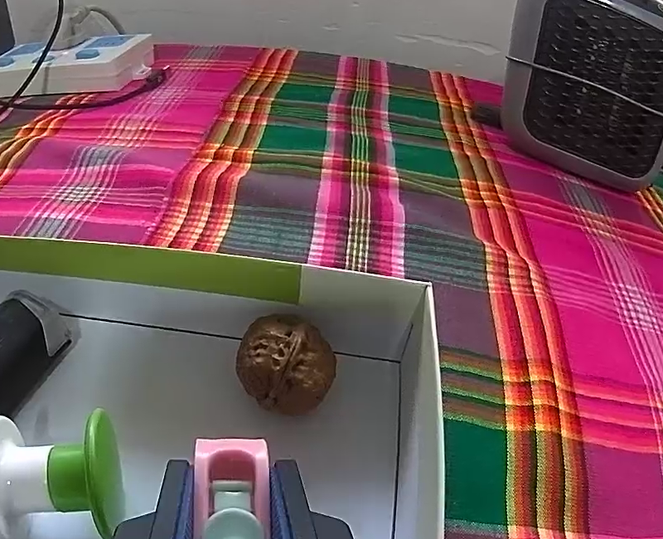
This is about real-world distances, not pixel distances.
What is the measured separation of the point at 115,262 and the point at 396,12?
16.84 inches

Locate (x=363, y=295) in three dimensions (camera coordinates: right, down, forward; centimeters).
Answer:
(0.9, 0.7, 14.9)

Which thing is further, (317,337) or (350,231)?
(350,231)

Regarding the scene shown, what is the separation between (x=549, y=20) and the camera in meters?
0.255

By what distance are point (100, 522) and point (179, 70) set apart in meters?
0.356

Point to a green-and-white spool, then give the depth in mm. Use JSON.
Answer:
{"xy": [52, 478], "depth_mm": 96}

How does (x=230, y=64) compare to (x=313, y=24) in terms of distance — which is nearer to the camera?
(x=230, y=64)

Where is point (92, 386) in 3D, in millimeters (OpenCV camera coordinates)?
(-74, 36, 143)

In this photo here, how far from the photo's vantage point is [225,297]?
0.153 m

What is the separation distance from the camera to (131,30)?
0.477m

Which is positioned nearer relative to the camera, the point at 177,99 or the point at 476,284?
the point at 476,284

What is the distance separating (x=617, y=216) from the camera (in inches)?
10.94

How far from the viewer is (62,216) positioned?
20.9 centimetres

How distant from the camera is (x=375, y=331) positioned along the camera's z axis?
0.514ft

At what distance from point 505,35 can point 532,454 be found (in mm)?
449

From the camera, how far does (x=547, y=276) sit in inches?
8.53

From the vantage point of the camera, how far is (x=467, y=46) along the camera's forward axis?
1.564 ft

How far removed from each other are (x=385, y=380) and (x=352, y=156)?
15.0 centimetres
